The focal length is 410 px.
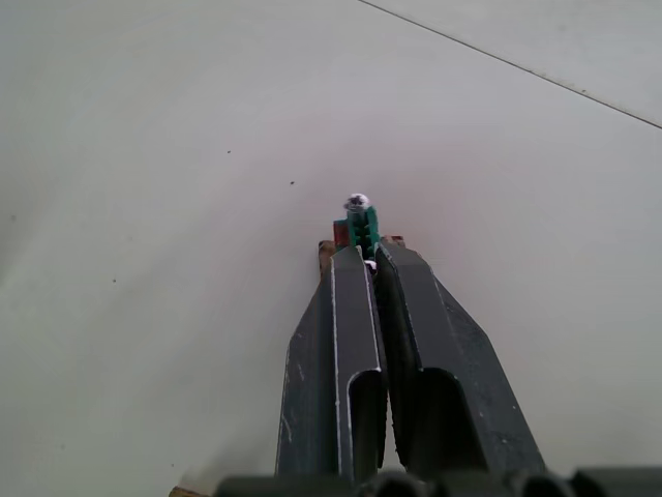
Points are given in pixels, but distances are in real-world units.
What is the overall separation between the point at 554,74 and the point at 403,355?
15.6 centimetres

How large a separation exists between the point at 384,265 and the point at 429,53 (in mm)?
126

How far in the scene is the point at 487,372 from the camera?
0.062 metres

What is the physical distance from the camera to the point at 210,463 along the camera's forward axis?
0.304 ft

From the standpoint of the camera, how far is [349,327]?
2.54 inches

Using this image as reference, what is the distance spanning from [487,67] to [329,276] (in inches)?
5.43

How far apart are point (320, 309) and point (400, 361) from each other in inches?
0.63

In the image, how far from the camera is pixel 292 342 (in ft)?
0.224

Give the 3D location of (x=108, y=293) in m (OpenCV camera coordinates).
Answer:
(-0.067, 0.014, 0.120)

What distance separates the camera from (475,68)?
0.165 m

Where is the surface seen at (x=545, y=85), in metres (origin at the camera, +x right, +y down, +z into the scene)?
(0.088, -0.066, 0.163)

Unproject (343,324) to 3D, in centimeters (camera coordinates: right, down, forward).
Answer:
(0.2, 1.3, 6.5)

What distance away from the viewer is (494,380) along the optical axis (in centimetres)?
6.1

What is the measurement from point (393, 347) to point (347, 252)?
0.024 m

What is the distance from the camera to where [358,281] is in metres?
0.074

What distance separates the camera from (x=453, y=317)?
0.228 feet

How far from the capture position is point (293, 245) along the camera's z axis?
12.2 centimetres
